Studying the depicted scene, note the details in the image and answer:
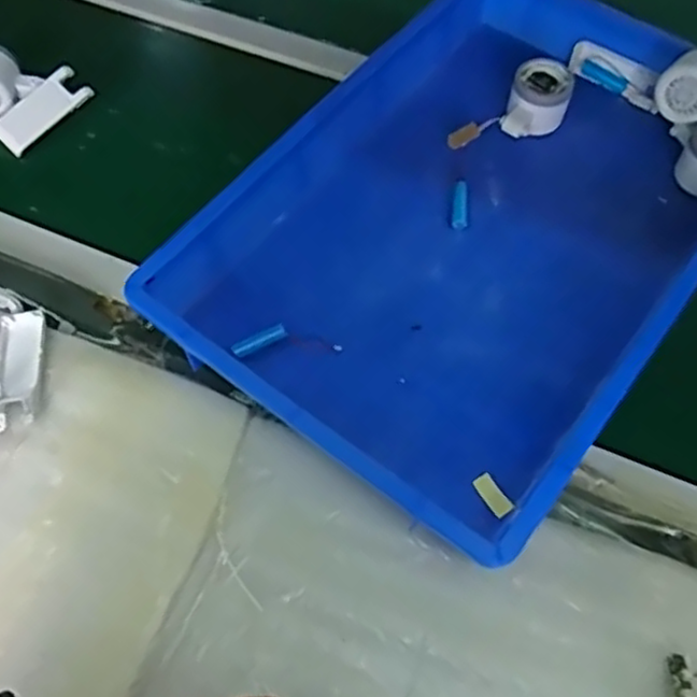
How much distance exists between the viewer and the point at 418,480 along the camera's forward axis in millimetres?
575

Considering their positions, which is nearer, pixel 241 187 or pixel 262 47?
pixel 241 187

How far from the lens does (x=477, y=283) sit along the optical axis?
0.665 meters

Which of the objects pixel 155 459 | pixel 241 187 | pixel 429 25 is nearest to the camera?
pixel 155 459

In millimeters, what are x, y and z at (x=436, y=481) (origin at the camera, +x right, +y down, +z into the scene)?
(69, 105, 573)

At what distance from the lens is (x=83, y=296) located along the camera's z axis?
0.658 m

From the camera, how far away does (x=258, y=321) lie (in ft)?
2.068

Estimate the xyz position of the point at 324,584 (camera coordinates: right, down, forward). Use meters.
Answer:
(-0.018, 0.176, 0.542)

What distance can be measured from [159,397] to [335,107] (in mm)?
311

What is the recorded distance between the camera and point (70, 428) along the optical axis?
0.584m

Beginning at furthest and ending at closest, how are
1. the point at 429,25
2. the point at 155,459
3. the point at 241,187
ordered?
the point at 429,25 → the point at 241,187 → the point at 155,459

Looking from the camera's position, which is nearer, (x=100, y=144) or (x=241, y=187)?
(x=241, y=187)

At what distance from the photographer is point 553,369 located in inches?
24.53

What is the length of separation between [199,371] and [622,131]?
0.493 meters

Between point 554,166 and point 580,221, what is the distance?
6.7 cm

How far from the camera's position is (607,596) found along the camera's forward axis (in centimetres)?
52.8

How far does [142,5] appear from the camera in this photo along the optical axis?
866mm

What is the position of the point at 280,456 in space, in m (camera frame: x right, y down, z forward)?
(-0.055, 0.086, 0.582)

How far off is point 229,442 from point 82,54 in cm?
48.3

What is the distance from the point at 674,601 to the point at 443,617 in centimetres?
16.6

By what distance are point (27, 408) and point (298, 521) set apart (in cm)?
24.4

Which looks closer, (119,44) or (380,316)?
(380,316)

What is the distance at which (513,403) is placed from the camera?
0.609 metres
